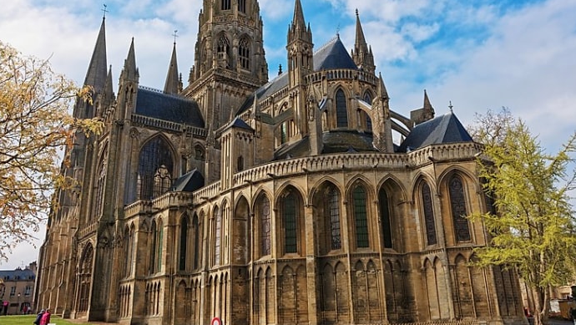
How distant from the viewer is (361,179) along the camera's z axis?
2632 centimetres

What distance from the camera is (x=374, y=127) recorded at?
3027cm

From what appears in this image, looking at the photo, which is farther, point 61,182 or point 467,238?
point 467,238

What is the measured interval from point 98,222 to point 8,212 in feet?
100

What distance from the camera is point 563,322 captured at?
35992 millimetres

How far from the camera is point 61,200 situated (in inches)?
2183

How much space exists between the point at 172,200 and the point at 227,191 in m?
6.18

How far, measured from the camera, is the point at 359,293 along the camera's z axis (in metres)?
24.6

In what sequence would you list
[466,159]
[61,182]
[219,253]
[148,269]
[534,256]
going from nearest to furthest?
[61,182], [534,256], [466,159], [219,253], [148,269]

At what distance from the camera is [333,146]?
30515mm

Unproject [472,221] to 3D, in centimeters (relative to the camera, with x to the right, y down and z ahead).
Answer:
(924, 297, 2401)

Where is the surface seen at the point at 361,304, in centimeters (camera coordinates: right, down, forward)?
(370, 717, 2440)

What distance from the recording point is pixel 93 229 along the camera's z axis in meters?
40.9

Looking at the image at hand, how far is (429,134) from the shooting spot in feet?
94.4

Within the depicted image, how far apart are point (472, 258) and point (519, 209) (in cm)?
391

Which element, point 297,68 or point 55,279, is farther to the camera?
point 55,279

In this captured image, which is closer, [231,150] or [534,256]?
[534,256]

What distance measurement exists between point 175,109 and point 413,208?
29811 mm

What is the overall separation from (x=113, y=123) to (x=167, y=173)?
638 cm

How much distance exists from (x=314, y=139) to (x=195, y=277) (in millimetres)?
12356

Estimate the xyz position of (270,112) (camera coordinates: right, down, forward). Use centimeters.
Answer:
(-149, -420, 4038)

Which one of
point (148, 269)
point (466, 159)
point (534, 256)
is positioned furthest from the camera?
point (148, 269)

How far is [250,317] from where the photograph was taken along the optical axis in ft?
88.6
